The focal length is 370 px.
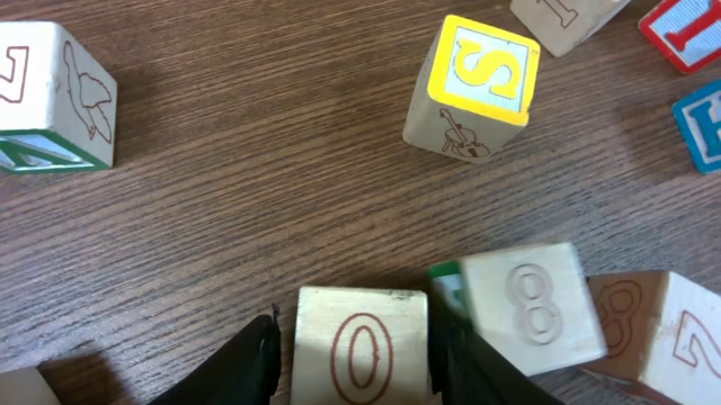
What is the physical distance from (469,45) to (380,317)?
79mm

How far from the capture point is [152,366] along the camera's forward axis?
4.16 inches

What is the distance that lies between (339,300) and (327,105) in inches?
2.89

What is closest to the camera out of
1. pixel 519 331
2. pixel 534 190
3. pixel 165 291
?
pixel 519 331

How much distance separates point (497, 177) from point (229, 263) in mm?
97

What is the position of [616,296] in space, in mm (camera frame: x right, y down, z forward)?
(75, 27, 107)

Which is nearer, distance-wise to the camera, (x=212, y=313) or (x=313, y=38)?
(x=212, y=313)

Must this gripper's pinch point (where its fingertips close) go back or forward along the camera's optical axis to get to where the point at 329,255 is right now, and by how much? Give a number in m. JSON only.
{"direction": "forward", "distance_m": 0.024}

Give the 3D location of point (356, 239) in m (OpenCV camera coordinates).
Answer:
(-0.001, 0.012, 0.121)

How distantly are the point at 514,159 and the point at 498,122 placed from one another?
1.57 inches

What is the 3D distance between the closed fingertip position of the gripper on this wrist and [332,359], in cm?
1.2

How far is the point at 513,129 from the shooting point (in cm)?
10.2

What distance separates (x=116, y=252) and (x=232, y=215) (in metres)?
0.04

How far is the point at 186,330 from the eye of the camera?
10.9 centimetres

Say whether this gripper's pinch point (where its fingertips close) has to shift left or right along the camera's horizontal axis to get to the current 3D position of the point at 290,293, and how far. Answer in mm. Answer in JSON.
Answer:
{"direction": "left", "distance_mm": 21}

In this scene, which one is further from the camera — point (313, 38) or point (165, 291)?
point (313, 38)

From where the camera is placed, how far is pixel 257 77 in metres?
0.13

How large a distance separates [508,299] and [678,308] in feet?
0.15

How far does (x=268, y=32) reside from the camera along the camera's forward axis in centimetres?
13.6

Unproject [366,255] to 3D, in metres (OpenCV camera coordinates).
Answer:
(0.002, 0.017, 0.120)

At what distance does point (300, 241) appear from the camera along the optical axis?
4.69 inches

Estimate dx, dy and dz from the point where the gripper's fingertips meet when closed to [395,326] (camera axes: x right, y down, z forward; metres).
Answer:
(0.009, -0.004, -0.008)

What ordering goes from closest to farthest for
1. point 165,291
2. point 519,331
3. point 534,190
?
point 519,331 < point 165,291 < point 534,190

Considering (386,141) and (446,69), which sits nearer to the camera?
(446,69)

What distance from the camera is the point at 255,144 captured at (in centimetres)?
12.5

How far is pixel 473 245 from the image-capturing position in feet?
0.41

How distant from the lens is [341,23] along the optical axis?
141 millimetres
